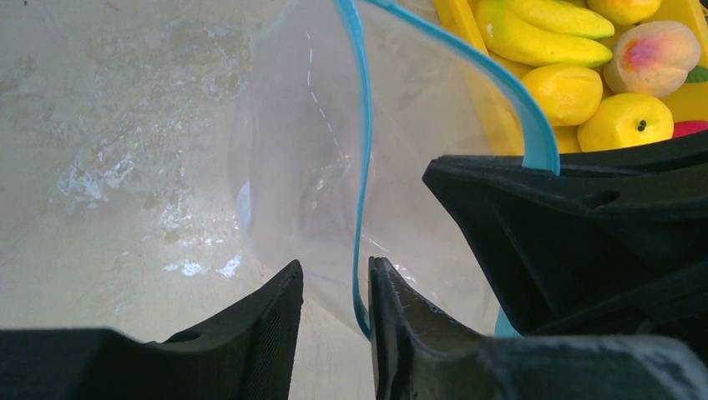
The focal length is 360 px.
Question: How much lateral travel brings the tool tip in line with the yellow tray near (685, 102)? Say it as you would aloud.
Answer: Three hundred fifty-seven millimetres to the right

Question: what's the forward distance to the yellow tray near (685, 102) from the fingertips along the gripper's axis
Say it as you would aloud.
Answer: Two hundred fifty-one millimetres

Question: How far is the lemon near (563, 87) beyond where the jaws currently end, along the gripper axis? Say it as you would aloud.
Answer: Two hundred twenty-nine millimetres

Question: What lateral correction lines the TCP up with the lemon near (563, 87)? Say it as you would aloud.
Answer: Two hundred five millimetres to the right

